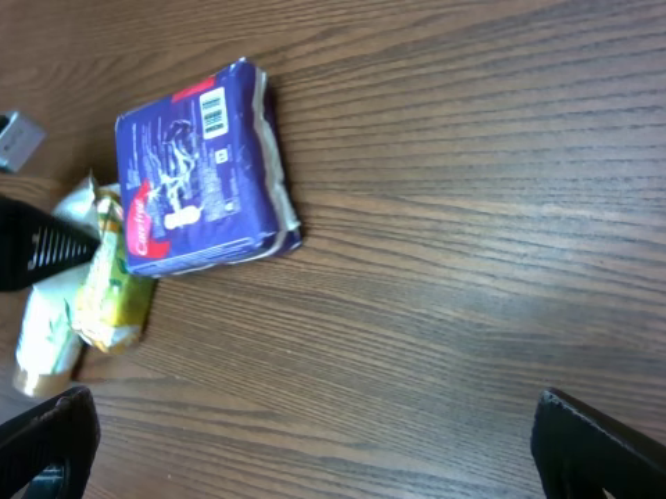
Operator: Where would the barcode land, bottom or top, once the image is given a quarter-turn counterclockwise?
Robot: bottom
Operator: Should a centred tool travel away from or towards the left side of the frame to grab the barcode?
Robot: towards
